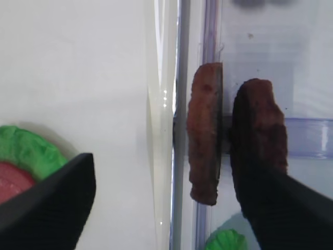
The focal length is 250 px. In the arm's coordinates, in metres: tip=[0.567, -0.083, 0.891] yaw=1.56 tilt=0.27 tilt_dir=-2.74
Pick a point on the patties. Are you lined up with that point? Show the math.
Patties: at (205, 146)
Going straight down, the gripper lands at: (179, 129)
Offset right in the picture ≈ 0.019 m
Offset up in the picture ≈ 0.008 m, ignoring height (the point only appears below the landing spot because of the viewpoint)
Picture right, in the arm's axes = (cos(yaw), sin(yaw)) = (cos(1.56), sin(1.56)) = (0.011, 1.000)
Picture up, in the arm's axes = (-sin(yaw), cos(yaw)) = (-1.000, 0.011)
Move = offset right * picture right + offset up * picture up = 0.019 * (0.011, 1.000) + 0.008 * (-1.000, 0.011) = (-0.008, 0.019) m
Goal = tip + move = (0.567, -0.083) + (-0.008, 0.019) = (0.559, -0.064) m
Distance to move = sqrt((-0.008)^2 + 0.019^2) = 0.021 m
Lined up (within 0.02 m)? 0.021 >= 0.02, so no
